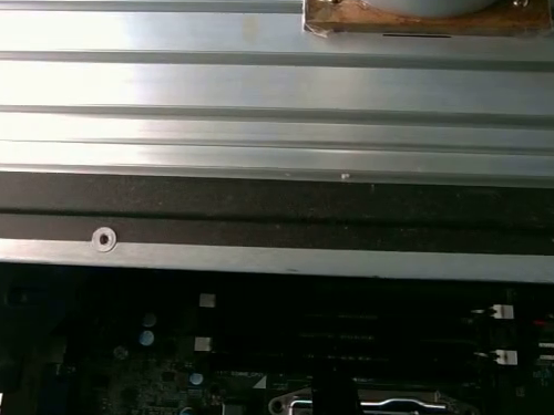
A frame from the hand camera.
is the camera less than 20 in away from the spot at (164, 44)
Yes.
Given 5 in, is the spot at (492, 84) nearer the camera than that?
No.
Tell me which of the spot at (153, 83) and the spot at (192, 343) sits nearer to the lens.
The spot at (192, 343).
